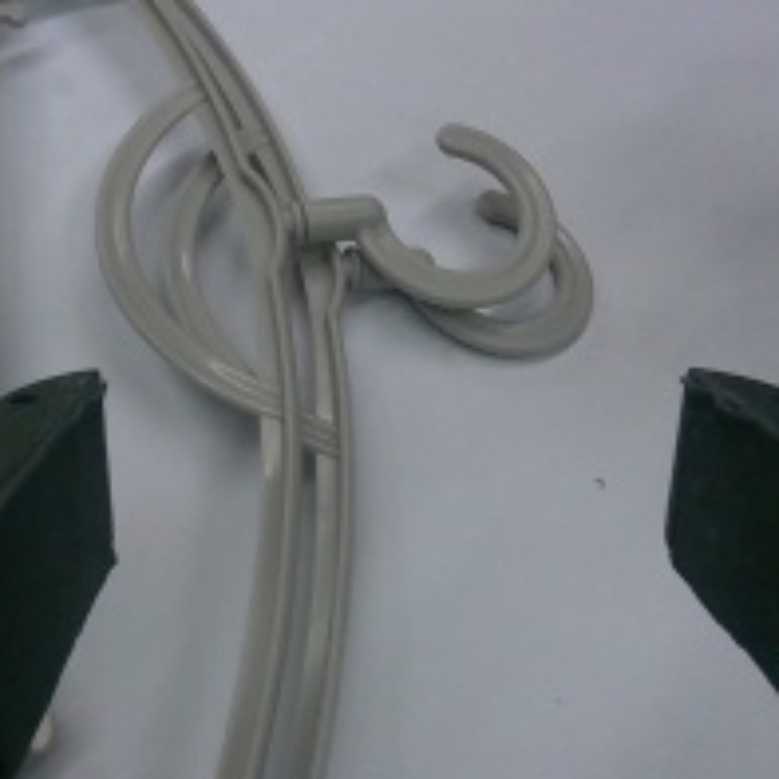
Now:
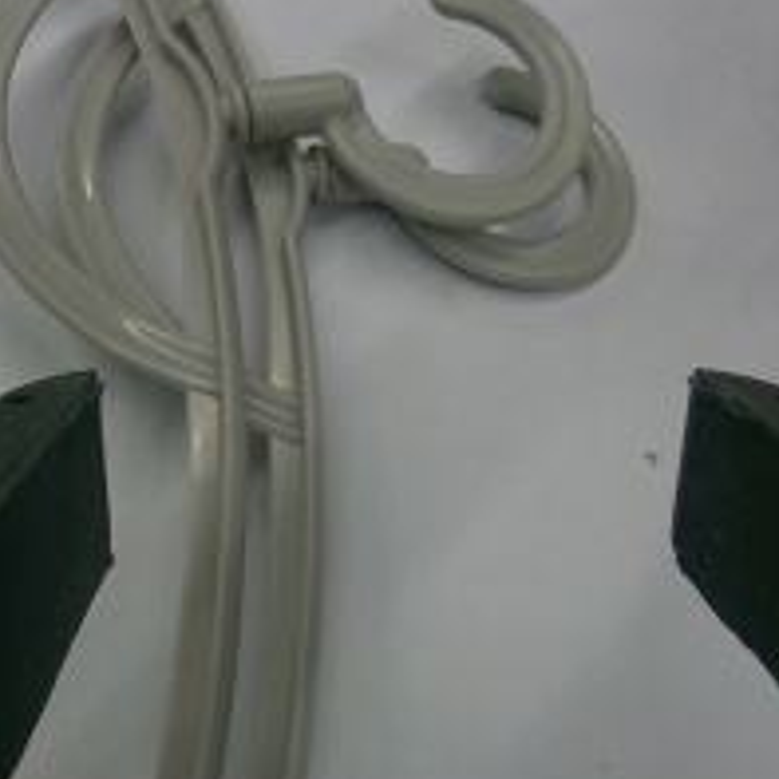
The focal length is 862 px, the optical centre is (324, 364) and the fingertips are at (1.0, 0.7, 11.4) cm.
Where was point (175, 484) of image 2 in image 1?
[248, 487]
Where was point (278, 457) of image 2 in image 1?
[322, 468]
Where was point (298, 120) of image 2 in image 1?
[338, 229]
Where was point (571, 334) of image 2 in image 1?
[544, 390]
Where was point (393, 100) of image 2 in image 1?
[408, 216]
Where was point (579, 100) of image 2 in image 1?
[546, 213]
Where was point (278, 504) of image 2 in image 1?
[322, 500]
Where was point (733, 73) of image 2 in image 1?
[673, 194]
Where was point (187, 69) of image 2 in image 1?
[258, 188]
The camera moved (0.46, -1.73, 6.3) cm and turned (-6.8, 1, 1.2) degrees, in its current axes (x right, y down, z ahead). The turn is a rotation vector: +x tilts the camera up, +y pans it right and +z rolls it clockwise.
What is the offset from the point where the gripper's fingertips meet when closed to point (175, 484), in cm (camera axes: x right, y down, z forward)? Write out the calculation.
Match in image 1: (248, 487)
Lens distortion: small
Corrected for the turn = (248, 487) rotated by (6.8, -1, -1.2) degrees = (235, 386)
Disparity in y = 386 − 484 = -98 px
Pixels from centre = 386 − 364 = 22 px
Depth = (focal length × move down − pixels from centre × move ahead) / disparity = (862 × (-1.73) − 22 × 6.3) / (-98) = (-1491.26 − 138.6) / (-98) = -1629.86 / (-98) = 16.6 cm
Right of the camera = (x − centre x) × depth / focal length = (175 − 324) × 16.6 / 862 = -2.9 cm
Down from the camera = (y − centre y) × depth / focal length = (484 − 364) × 16.6 / 862 = 2.3 cm
From the fingertips = (right, down, depth) − fingertips = (-2.9, 2.3, 16.6) − (1.0, 0.7, 11.4) = (-3.9, 1.6, 5.2) cm
Between the fingers? no
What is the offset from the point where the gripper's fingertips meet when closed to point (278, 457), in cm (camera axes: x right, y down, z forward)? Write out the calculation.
Match in image 1: (322, 468)
Lens distortion: small
Corrected for the turn = (322, 468) rotated by (6.8, -1, -1.2) degrees = (308, 365)
Disparity in y = 365 − 457 = -92 px
Pixels from centre = 365 − 364 = 1 px
Depth = (focal length × move down − pixels from centre × move ahead) / disparity = (862 × (-1.73) − 1 × 6.3) / (-92) = (-1491.26 − 6.3) / (-92) = -1497.56 / (-92) = 16.3 cm
Right of the camera = (x − centre x) × depth / focal length = (278 − 324) × 16.3 / 862 = -0.9 cm
Down from the camera = (y − centre y) × depth / focal length = (457 − 364) × 16.3 / 862 = 1.8 cm
From the fingertips = (right, down, depth) − fingertips = (-0.9, 1.8, 16.3) − (1.0, 0.7, 11.4) = (-1.9, 1.1, 4.9) cm
Between the fingers? no
